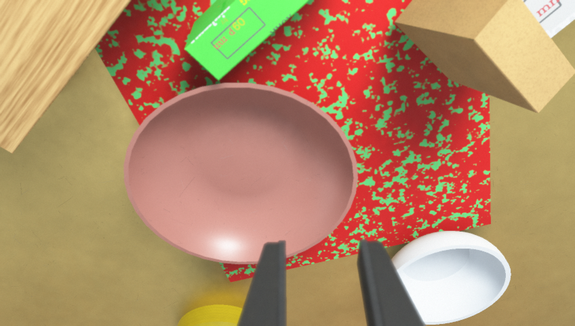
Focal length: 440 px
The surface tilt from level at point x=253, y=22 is 0°.
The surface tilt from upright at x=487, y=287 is 17°.
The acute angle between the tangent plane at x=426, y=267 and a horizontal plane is 0°.
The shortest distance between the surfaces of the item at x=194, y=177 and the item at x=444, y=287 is 2.8 inches.
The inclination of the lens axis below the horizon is 53°.
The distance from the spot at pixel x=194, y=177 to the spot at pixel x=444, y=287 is 10.2 inches.
